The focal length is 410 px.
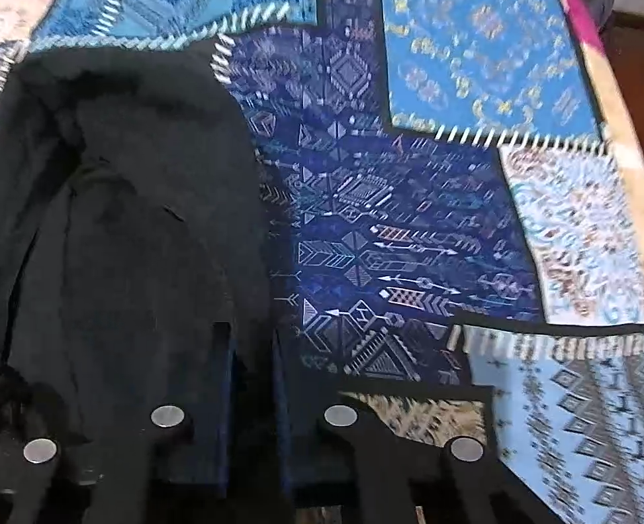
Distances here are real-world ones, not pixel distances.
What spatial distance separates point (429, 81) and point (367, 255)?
6.44 inches

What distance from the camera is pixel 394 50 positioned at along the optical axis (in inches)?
10.61

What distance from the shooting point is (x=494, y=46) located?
278 millimetres

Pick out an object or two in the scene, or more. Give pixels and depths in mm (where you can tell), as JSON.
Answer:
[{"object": "black garment", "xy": [126, 210]}, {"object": "patchwork bedspread", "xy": [457, 210], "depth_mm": 233}]

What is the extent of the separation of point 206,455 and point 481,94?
0.30 metres

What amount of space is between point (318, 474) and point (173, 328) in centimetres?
9.9

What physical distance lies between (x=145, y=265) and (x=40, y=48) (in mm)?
254

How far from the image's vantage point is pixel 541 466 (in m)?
0.16

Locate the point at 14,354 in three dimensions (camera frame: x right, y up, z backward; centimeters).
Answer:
(-14.7, -4.9, -15.5)

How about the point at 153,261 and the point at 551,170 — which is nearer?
the point at 153,261

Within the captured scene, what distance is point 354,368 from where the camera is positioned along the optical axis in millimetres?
153

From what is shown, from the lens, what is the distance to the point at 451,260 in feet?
0.67

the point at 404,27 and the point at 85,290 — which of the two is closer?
the point at 85,290

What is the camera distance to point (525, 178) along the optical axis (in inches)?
10.35

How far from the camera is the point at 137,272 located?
16.0 cm

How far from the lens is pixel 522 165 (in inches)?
10.51

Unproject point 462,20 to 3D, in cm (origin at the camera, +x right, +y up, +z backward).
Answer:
(12.2, 18.8, -27.4)

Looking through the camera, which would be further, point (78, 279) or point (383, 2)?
point (383, 2)
